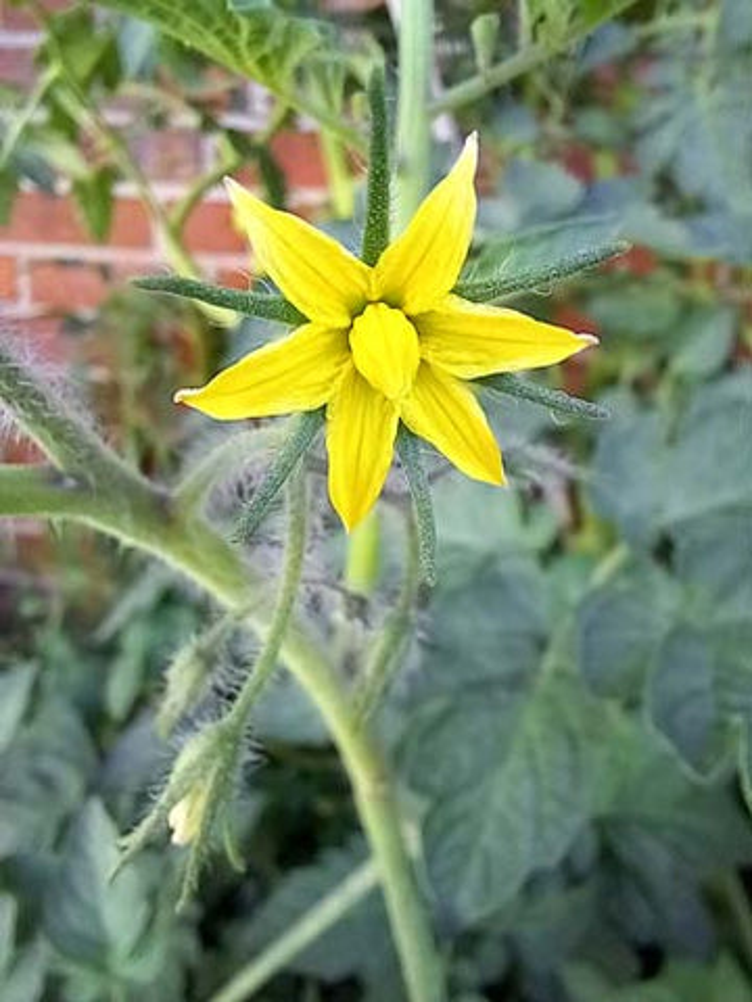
Prompt: In this picture, how far from the camera is the spot at x=462, y=332, in centimeters? Number only.
Response: 14.8

Prompt: Which object, the hairy green stem at x=280, y=604 or the narrow green sepal at x=377, y=172, has more distance to the camera?
Response: hairy green stem

Prompt: If I'm looking through this camera, how far away is the yellow petal at x=491, y=339, in centimeters? Number only.
Response: 14.7

